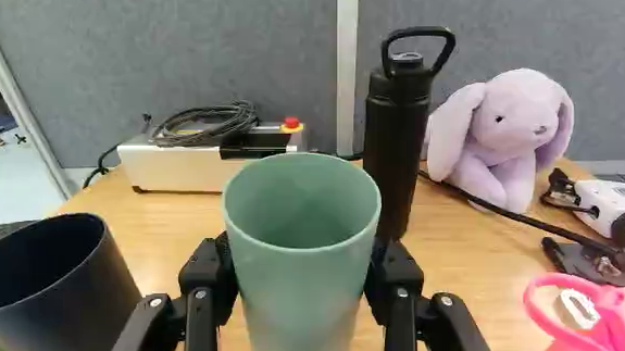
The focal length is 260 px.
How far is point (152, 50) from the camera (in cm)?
55.7
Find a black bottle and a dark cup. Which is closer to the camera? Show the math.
Black bottle: pixel (400, 86), depth ≈ 25.7 cm
Dark cup: pixel (50, 292), depth ≈ 13.8 cm
Depths: 13.8 < 25.7
Closer: dark cup
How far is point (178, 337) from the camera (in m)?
0.114
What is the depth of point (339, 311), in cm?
11.9
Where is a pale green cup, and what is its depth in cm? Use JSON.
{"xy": [301, 212], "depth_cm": 16.2}
